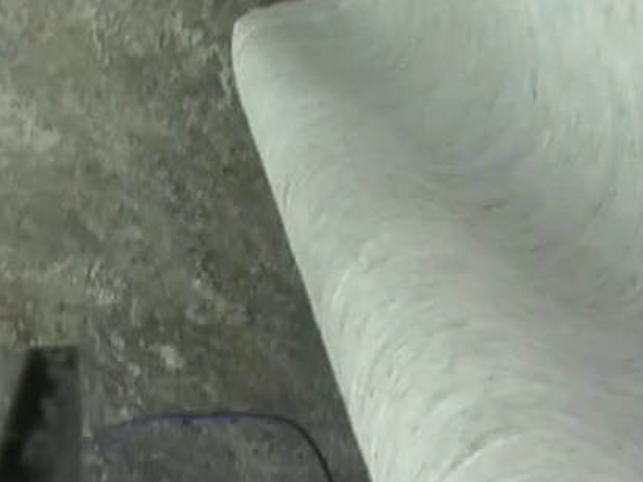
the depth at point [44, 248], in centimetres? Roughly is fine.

That's 151 cm.

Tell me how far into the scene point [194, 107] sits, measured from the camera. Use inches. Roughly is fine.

58 in.

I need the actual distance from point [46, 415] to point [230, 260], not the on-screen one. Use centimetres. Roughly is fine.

They're about 142 cm apart.

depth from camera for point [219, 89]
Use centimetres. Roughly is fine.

Looks like 146 cm.

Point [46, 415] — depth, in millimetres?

Around 132 mm.

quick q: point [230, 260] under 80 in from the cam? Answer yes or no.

Yes

